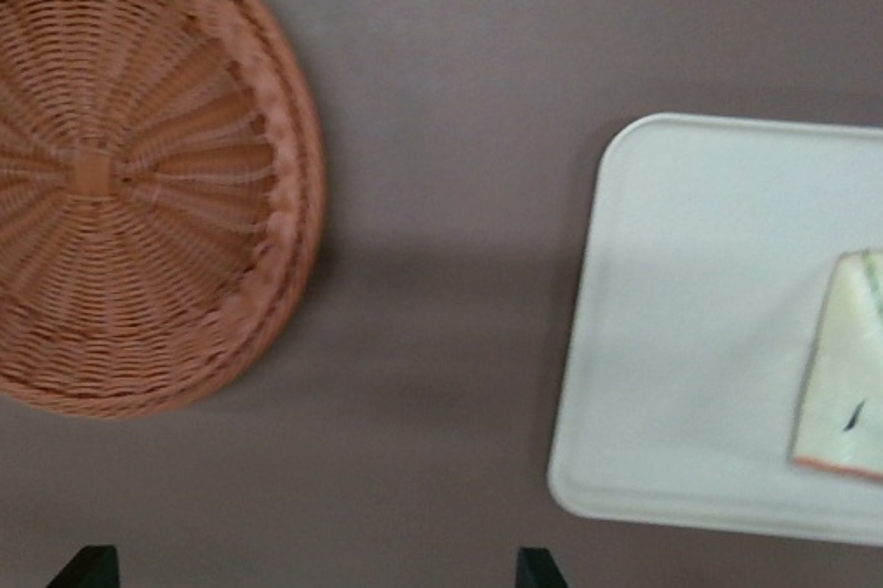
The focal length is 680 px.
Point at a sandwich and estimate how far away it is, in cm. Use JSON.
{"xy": [866, 371], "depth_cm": 42.7}
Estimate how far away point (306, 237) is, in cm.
37.2
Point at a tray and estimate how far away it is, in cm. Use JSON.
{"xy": [680, 348], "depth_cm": 43.2}
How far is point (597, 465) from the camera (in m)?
0.462
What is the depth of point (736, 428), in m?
0.446
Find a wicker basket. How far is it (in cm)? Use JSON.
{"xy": [73, 159], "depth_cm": 41.8}
